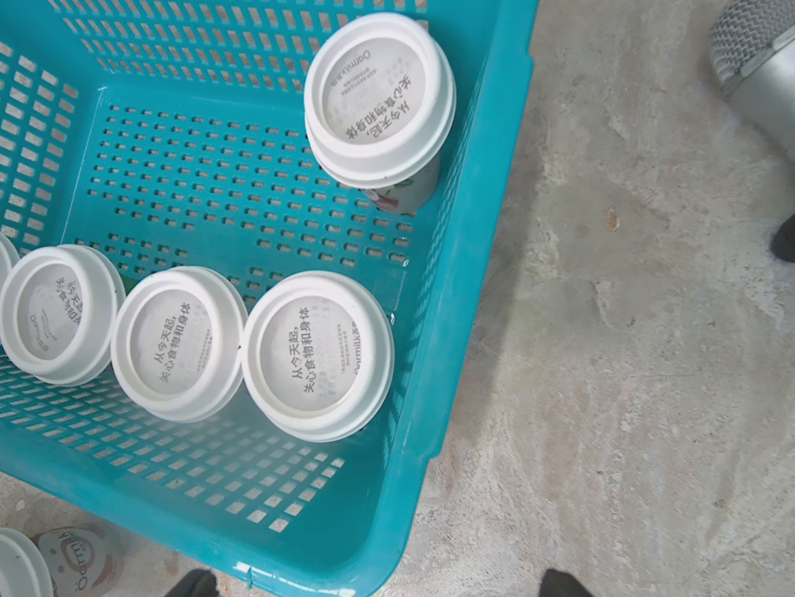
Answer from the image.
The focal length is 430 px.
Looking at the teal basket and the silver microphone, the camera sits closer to the silver microphone.
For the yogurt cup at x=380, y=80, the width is 7 centimetres.
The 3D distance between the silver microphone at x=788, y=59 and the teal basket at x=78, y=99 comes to 44 centimetres.
